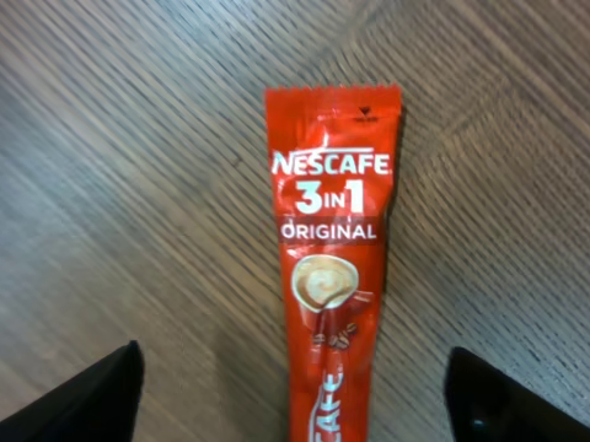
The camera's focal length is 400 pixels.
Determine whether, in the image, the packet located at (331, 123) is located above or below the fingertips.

In the image, the packet located at (331, 123) is above the fingertips.

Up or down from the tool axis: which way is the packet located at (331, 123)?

It's up in the gripper's frame.

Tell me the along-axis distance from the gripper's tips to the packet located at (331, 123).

Looks like 1.2 in.

